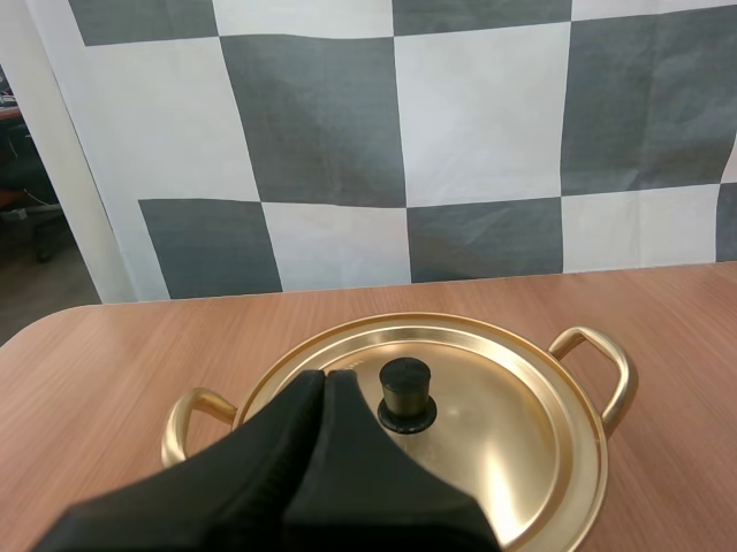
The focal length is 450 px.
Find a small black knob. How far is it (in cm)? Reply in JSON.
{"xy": [408, 411], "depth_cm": 20.0}
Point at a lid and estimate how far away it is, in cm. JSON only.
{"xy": [513, 436], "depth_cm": 20.5}
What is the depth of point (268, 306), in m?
0.446
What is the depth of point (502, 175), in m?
0.441
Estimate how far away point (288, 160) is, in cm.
44.6
